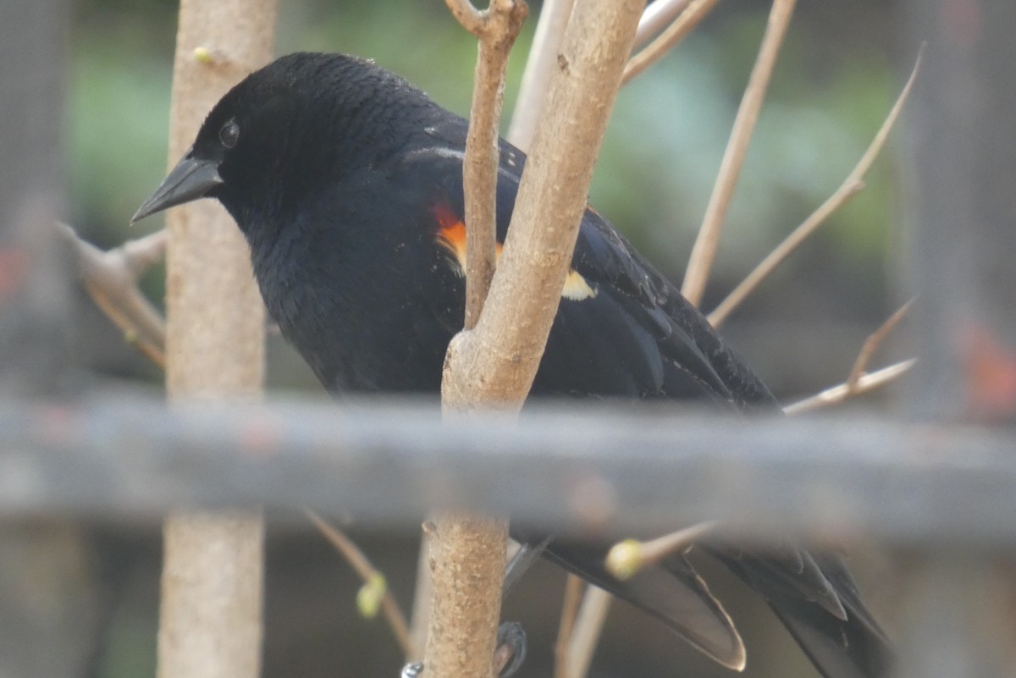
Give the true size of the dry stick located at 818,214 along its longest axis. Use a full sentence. Along its longest axis, the dry stick located at 818,214 measures 85 millimeters.
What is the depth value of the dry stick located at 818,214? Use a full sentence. Seen from the camera, the dry stick located at 818,214 lies at a depth of 515 millimeters.
